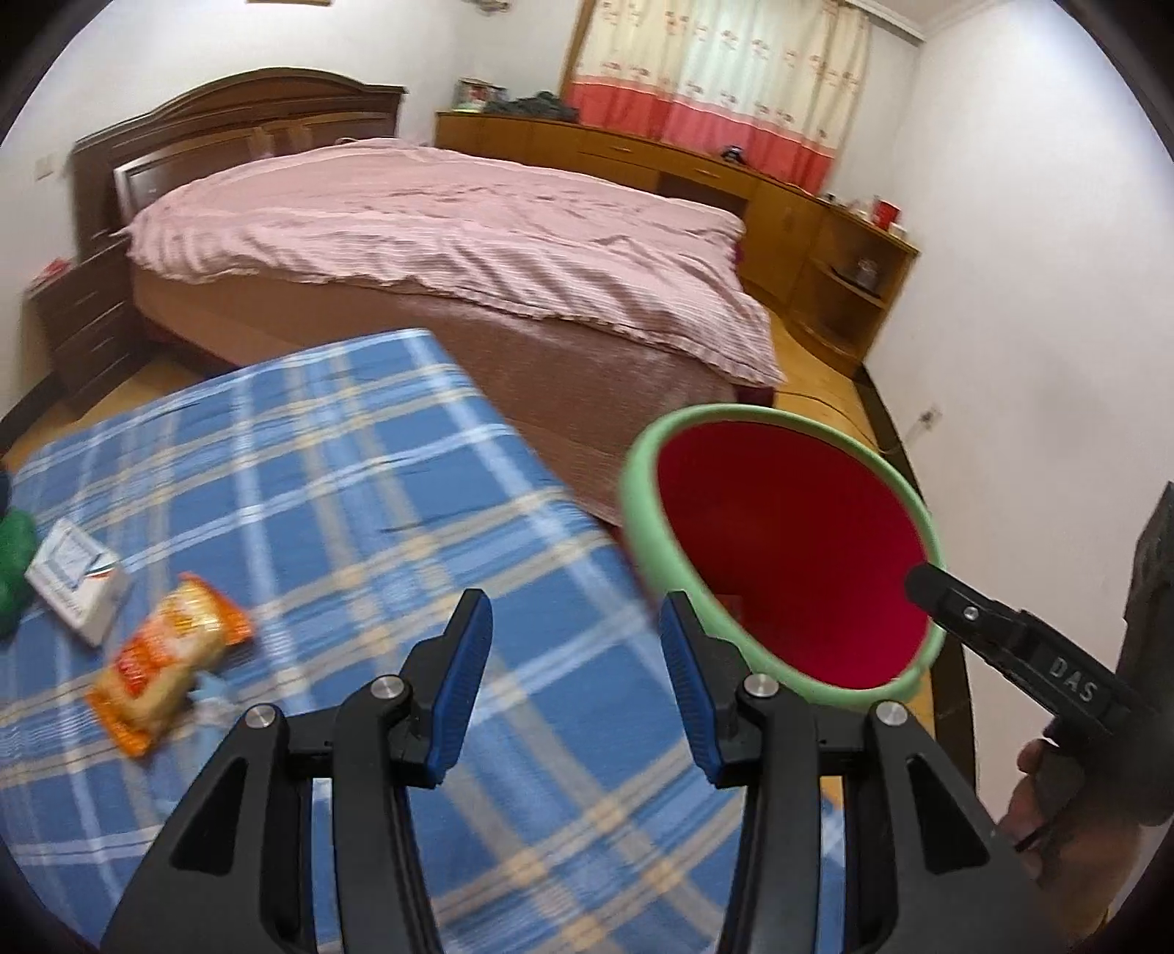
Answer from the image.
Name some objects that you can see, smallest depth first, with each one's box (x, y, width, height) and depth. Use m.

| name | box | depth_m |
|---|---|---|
| light blue plastic object | [660, 599, 62, 185] | 0.079 |
| light blue plastic object | [424, 594, 69, 190] | 0.080 |
| green object | [619, 404, 325, 306] | 0.206 |
| bed | [0, 331, 742, 623] | 0.226 |
| green and red bucket | [620, 404, 324, 305] | 0.381 |
| bed | [75, 70, 707, 453] | 0.807 |
| red cup | [872, 198, 28, 32] | 1.730 |
| wooden cabinet | [436, 113, 482, 261] | 1.885 |

